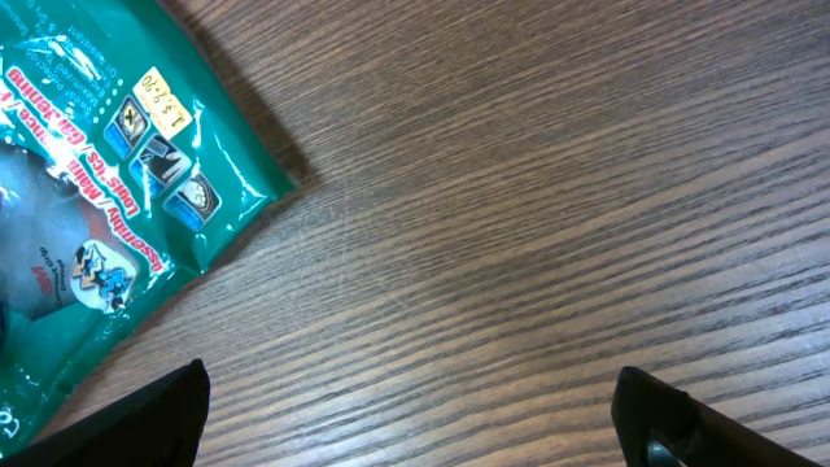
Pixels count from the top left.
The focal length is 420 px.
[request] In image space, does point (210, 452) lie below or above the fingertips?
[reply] Below
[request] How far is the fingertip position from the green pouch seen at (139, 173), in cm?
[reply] Roughly 12.2 centimetres
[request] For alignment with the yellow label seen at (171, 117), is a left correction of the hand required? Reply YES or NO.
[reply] YES
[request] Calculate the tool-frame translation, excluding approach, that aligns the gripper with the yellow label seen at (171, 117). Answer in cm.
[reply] Left: 8.1 centimetres, up: 4.8 centimetres
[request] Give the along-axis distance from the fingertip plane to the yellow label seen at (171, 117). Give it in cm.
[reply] Roughly 7.2 centimetres
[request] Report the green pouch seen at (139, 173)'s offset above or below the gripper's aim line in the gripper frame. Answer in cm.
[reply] Up: 2.9 centimetres
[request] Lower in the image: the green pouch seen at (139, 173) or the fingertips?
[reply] The fingertips
